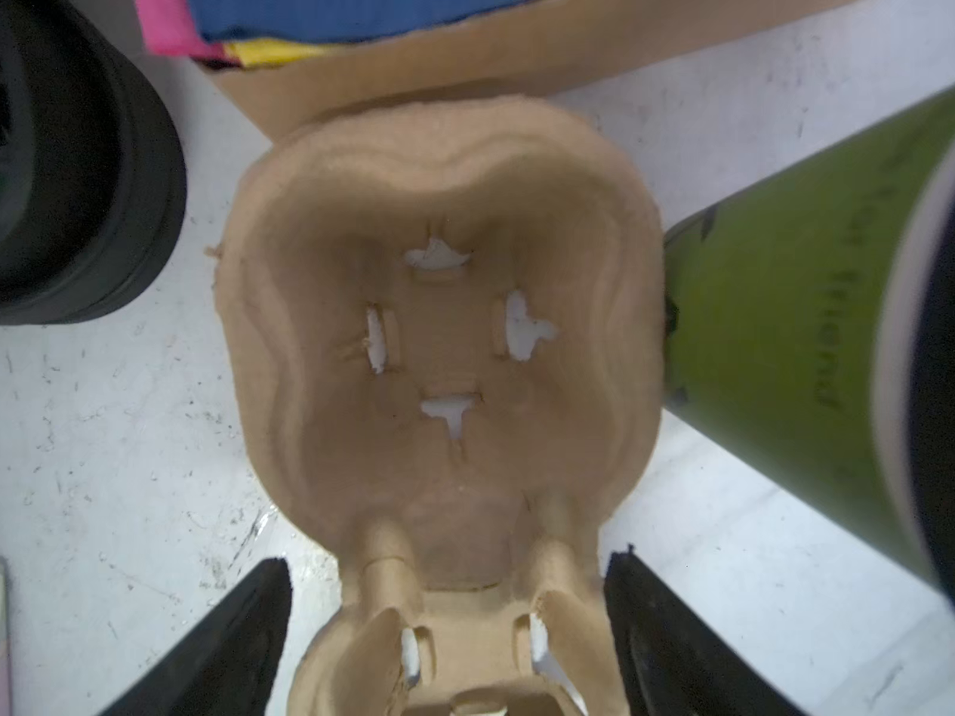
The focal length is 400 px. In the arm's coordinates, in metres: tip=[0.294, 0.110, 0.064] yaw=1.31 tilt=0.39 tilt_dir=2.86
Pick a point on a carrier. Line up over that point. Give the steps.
Carrier: at (437, 309)
Going straight down, the gripper lands at: (445, 486)
Gap right in the image ≈ -0.004 m
Gap up in the image ≈ 0.060 m
Image right, in the arm's axes = (cos(yaw), sin(yaw)) = (cos(1.31), sin(1.31)) = (0.258, 0.966)
Image up, in the arm's axes = (-sin(yaw), cos(yaw)) = (-0.966, 0.258)
Move = gap right * image right + gap up * image up = -0.004 * (0.258, 0.966) + 0.060 * (-0.966, 0.258) = (-0.059, 0.012) m
Target = tip + move = (0.294, 0.110) + (-0.059, 0.012) = (0.235, 0.122) m
Length of the move = sqrt((-0.059)^2 + 0.012^2) = 0.060 m
Lined up before moving (within 0.02 m)? 0.060 >= 0.02, so no
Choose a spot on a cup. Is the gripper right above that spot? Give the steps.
Cup: at (778, 322)
Going straight down, the gripper lands at: (445, 486)
Gap right in the image ≈ 0.053 m
Gap up in the image ≈ 0.058 m
Image right, in the arm's axes = (cos(yaw), sin(yaw)) = (cos(1.31), sin(1.31)) = (0.258, 0.966)
Image up, in the arm's axes = (-sin(yaw), cos(yaw)) = (-0.966, 0.258)
Move = gap right * image right + gap up * image up = 0.053 * (0.258, 0.966) + 0.058 * (-0.966, 0.258) = (-0.042, 0.066) m
Target = tip + move = (0.294, 0.110) + (-0.042, 0.066) = (0.252, 0.176) m
Length of the move = sqrt((-0.042)^2 + 0.066^2) = 0.078 m
Lined up (within 0.02 m)? 0.078 >= 0.02, so no
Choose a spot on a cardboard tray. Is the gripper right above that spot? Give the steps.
Cardboard tray: at (404, 67)
Going straight down, the gripper lands at: (445, 486)
Gap right in the image ≈ -0.011 m
Gap up in the image ≈ 0.111 m
Image right, in the arm's axes = (cos(yaw), sin(yaw)) = (cos(1.31), sin(1.31)) = (0.258, 0.966)
Image up, in the arm's axes = (-sin(yaw), cos(yaw)) = (-0.966, 0.258)
Move = gap right * image right + gap up * image up = -0.011 * (0.258, 0.966) + 0.111 * (-0.966, 0.258) = (-0.110, 0.018) m
Target = tip + move = (0.294, 0.110) + (-0.110, 0.018) = (0.184, 0.128) m
Length of the move = sqrt((-0.110)^2 + 0.018^2) = 0.111 m
Lined up (within 0.02 m)? 0.111 >= 0.02, so no
